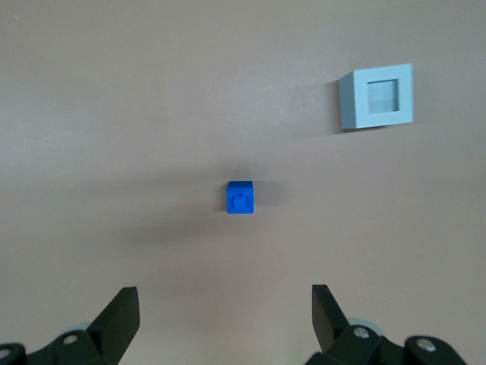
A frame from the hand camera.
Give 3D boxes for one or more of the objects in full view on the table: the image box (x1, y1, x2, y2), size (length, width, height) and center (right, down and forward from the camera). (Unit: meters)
blue block: [339, 64, 413, 129], [0.100, 0.091, 0.080], [0.221, -0.143, 0.500] m
blue block: [226, 181, 254, 214], [0.046, 0.046, 0.076], [-0.004, 0.024, 0.532] m

